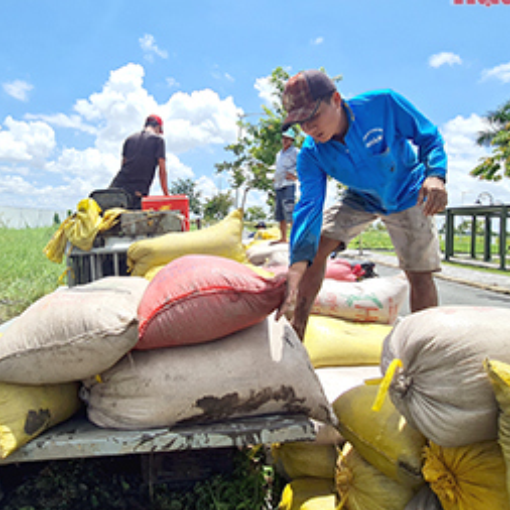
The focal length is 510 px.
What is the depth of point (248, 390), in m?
1.630
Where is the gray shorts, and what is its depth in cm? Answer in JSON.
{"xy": [398, 226], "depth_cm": 235.9}
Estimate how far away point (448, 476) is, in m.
1.332
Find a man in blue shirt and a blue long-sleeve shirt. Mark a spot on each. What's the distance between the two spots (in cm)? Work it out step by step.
Man in blue shirt: pixel (371, 182), depth: about 219.4 cm
Blue long-sleeve shirt: pixel (367, 164), depth: about 214.0 cm
Offset in the image plane: about 7.6 cm
Depth offset = 219.4 - 214.0 = 5.4 cm
Distance = sqrt(offset in the image plane^2 + depth offset^2) = sqrt(7.6^2 + 5.4^2) = 9.3 cm
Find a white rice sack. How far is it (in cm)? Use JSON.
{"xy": [210, 381], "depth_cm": 161.1}
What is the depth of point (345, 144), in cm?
212.2
